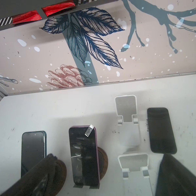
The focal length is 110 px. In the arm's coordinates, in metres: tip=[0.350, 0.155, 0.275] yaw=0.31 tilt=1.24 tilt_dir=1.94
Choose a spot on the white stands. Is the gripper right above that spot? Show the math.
White stands: pixel (134, 163)
Going straight down, the gripper lands at: (127, 192)
Offset right in the picture ≈ 0.025 m
Offset up in the picture ≈ 0.041 m
Picture right, in the arm's axes = (cos(yaw), sin(yaw)) = (cos(0.31), sin(0.31)) = (0.952, 0.305)
Picture up, in the arm's axes = (-sin(yaw), cos(yaw)) = (-0.305, 0.952)
Move = offset right × picture right + offset up × picture up = 0.025 × (0.952, 0.305) + 0.041 × (-0.305, 0.952) = (0.011, 0.047) m
Goal = tip + move = (0.350, 0.155) + (0.011, 0.047) = (0.361, 0.202) m
Length of the move = √(0.011² + 0.047²) = 0.048 m
Lined up (within 0.02 m)? 0.048 ≥ 0.02, so no
